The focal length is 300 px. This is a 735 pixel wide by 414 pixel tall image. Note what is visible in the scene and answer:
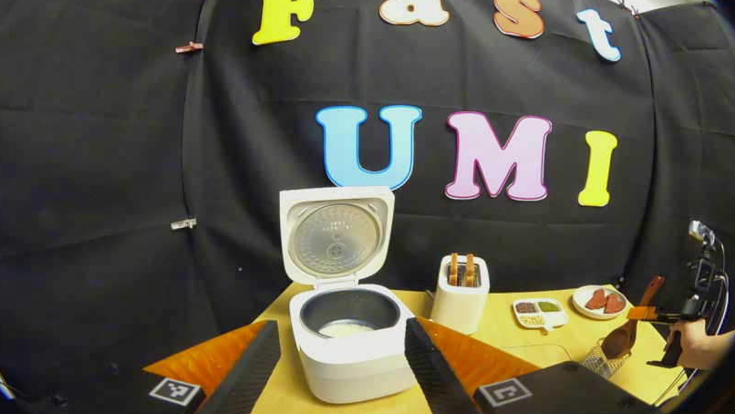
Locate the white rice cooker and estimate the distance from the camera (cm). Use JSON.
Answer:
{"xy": [351, 354], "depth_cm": 39.5}

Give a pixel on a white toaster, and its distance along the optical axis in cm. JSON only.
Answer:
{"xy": [460, 299], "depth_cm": 63.3}

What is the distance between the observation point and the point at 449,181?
87.6 cm

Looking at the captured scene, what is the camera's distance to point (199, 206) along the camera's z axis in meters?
0.940

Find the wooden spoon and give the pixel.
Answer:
[622,336]

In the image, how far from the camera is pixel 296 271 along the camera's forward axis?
2.010ft

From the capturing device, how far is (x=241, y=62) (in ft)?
2.774

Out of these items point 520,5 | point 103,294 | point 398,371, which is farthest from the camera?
point 520,5

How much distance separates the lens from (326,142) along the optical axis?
887 millimetres

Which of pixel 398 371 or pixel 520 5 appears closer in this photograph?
pixel 398 371

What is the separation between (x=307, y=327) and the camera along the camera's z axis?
0.497 meters

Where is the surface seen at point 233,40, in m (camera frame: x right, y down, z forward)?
(-0.480, -0.698, 0.828)

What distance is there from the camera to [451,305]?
0.645m

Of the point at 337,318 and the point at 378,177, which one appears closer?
the point at 337,318

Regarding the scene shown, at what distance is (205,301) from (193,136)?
74.7 centimetres

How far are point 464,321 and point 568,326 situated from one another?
331mm

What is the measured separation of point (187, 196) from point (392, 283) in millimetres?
816

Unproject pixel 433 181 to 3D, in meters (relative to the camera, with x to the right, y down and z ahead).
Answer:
(0.206, -0.089, 0.884)

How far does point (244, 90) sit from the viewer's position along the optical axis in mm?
862

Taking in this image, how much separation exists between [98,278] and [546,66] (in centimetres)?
157.7
